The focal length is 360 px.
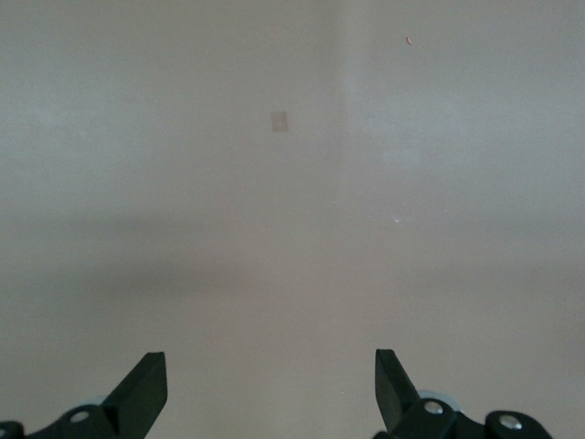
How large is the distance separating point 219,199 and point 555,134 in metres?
0.540

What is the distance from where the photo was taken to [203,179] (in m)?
0.542

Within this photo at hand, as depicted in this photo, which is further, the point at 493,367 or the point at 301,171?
the point at 493,367

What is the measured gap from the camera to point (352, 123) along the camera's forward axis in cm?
53.8

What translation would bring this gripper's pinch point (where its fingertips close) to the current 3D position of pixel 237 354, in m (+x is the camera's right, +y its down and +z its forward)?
(-0.089, 0.160, 0.437)

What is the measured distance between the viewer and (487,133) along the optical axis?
21.72 inches

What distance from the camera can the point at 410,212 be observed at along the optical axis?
57.0 cm

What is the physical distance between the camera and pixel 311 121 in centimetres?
53.4

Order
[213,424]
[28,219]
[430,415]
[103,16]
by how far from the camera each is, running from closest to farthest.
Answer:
[430,415] → [103,16] → [28,219] → [213,424]

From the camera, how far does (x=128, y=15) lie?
1.618ft

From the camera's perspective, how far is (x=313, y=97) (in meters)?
0.528

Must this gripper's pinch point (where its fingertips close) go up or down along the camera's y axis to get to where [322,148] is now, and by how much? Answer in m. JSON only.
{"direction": "up", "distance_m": 0.177}

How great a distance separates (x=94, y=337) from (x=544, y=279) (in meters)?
0.766

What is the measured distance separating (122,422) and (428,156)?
1.771 ft

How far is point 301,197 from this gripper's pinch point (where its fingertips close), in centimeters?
40.6

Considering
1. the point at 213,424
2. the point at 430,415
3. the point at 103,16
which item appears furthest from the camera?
the point at 213,424

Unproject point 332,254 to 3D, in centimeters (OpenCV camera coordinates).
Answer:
(6.0, 5.1, 57.7)

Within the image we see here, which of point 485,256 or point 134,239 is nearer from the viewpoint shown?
point 134,239

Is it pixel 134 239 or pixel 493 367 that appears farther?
pixel 493 367

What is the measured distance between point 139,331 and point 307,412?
32.4 centimetres

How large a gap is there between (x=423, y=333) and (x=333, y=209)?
0.271 metres

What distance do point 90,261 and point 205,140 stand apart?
26.6cm

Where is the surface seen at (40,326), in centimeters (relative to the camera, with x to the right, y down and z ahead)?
(-41.5, 16.9, 57.2)

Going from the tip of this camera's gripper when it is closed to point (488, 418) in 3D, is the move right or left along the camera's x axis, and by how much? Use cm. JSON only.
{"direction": "right", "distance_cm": 6.5}

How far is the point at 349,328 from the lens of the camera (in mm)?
603

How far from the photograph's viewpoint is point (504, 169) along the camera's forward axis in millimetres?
564

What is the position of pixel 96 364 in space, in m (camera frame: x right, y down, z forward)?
(-0.334, 0.237, 0.589)
